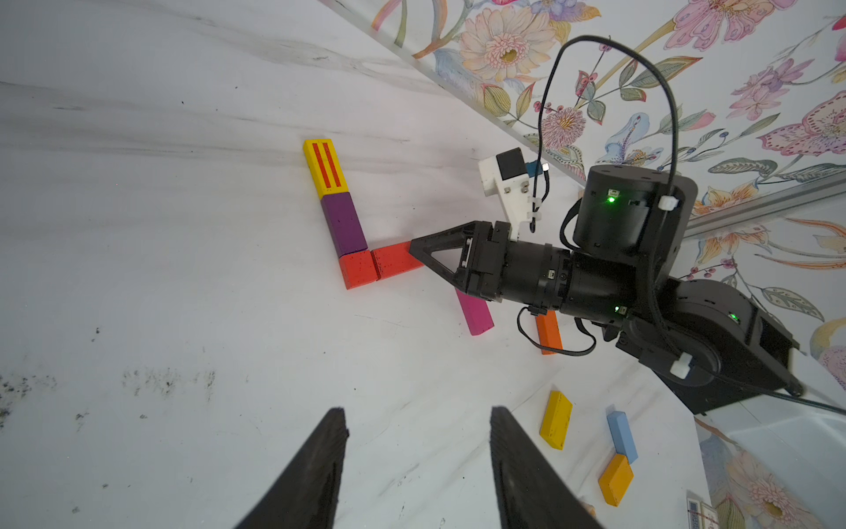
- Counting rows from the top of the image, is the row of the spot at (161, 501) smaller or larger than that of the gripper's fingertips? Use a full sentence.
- The row number is larger for the spot at (161, 501).
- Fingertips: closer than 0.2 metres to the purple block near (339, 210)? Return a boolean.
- False
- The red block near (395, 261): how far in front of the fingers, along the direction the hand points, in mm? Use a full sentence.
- Ignoring sideways offset, the red block near (395, 261) is ahead of the fingertips along the gripper's axis by 217 millimetres.
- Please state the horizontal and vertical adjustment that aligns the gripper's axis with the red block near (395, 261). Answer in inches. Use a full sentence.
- To center the red block near (395, 261) on the tool axis, the gripper moves 1.0 inches left and 2.3 inches down.
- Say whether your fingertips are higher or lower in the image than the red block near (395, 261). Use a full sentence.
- The fingertips are lower in the image.
